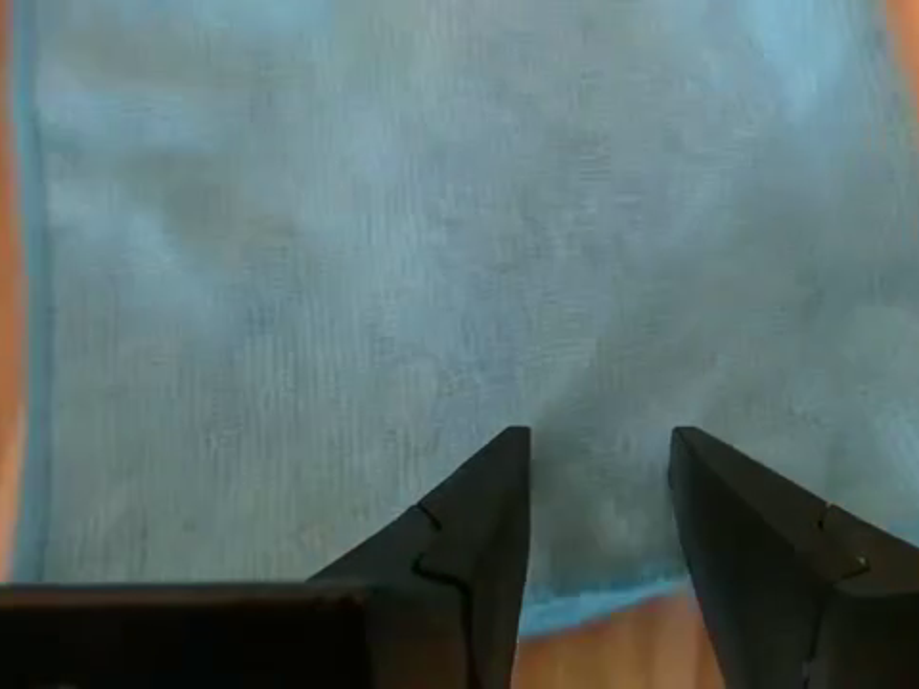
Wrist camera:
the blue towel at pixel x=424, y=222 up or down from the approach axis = Up
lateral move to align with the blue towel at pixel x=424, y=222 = Left by 4 cm
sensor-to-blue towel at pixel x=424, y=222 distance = 12 cm
